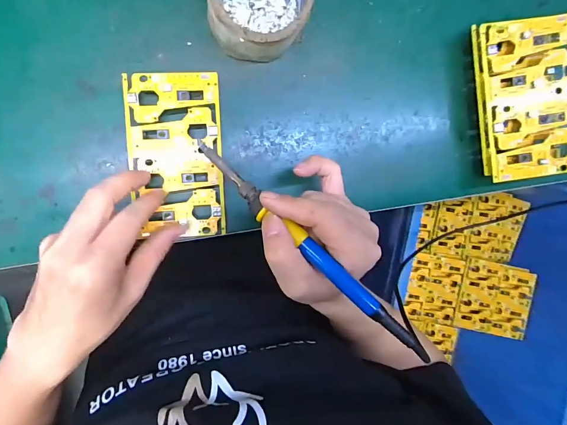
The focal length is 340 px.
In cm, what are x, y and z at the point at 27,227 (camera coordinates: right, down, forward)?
(-22.8, 1.3, 27.8)

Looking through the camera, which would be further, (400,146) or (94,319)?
(400,146)

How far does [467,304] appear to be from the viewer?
0.738 m

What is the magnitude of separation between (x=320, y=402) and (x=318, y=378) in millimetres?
19

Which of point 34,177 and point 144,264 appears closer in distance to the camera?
point 144,264

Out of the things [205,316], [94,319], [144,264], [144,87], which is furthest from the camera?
[205,316]

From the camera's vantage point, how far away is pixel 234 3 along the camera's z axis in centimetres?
29.5

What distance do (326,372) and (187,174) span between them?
0.218 meters

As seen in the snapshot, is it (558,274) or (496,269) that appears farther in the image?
(558,274)

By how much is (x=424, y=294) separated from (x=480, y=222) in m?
0.193

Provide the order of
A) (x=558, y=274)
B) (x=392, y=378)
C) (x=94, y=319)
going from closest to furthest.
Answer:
(x=94, y=319) < (x=392, y=378) < (x=558, y=274)

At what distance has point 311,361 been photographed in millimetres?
317

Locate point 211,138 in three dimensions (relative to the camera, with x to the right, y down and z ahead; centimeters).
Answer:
(-6.4, -6.5, 29.0)

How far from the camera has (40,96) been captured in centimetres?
27.5

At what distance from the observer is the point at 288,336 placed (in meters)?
0.358

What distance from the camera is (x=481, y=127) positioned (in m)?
0.346

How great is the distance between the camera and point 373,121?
13.40 inches

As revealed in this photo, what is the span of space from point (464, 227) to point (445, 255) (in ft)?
0.236

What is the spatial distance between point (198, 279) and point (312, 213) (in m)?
0.191

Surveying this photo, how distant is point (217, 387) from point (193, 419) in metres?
0.042

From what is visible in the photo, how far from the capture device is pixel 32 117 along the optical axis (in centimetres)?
27.4

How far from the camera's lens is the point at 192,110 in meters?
0.285

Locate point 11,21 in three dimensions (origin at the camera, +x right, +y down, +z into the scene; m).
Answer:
(-0.231, -0.163, 0.263)
